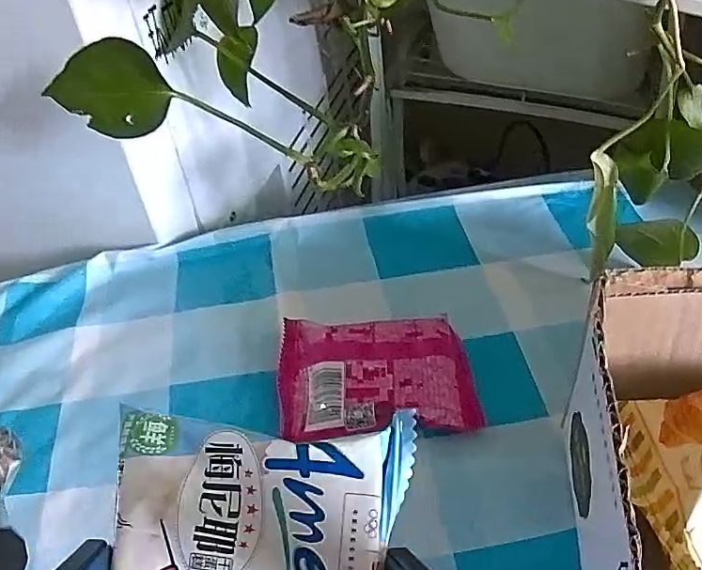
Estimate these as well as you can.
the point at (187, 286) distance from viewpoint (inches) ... 15
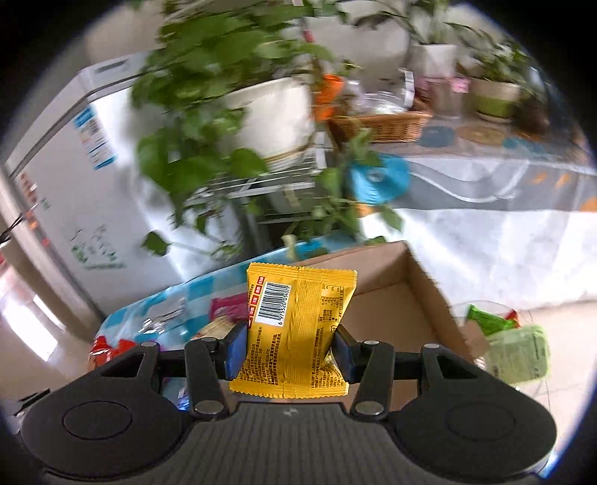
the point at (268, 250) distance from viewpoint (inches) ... 32
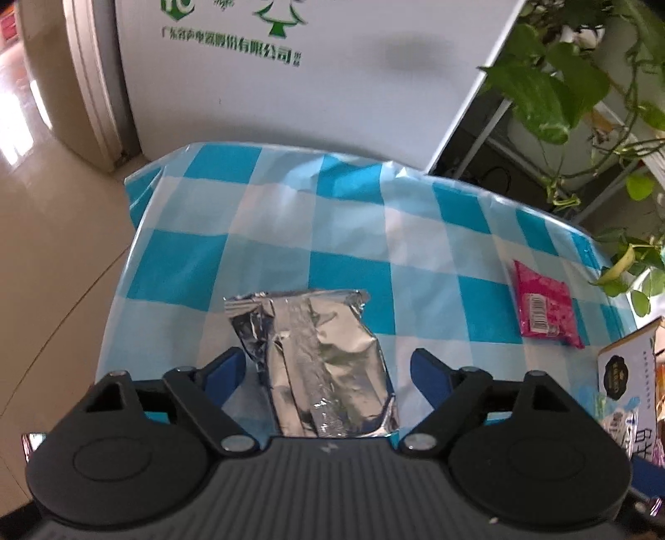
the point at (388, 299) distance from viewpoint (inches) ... 8
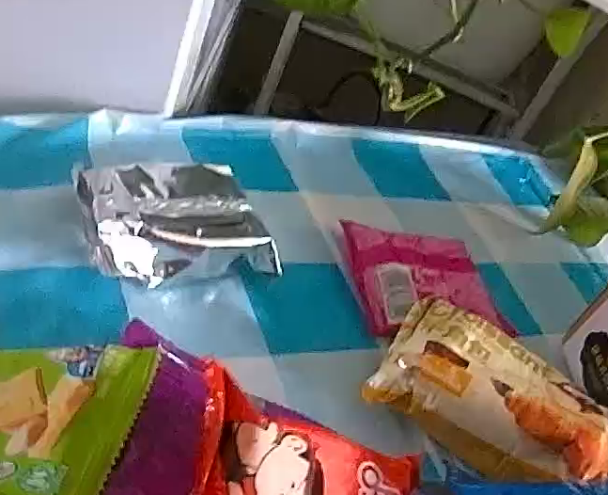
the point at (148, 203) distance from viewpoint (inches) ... 12
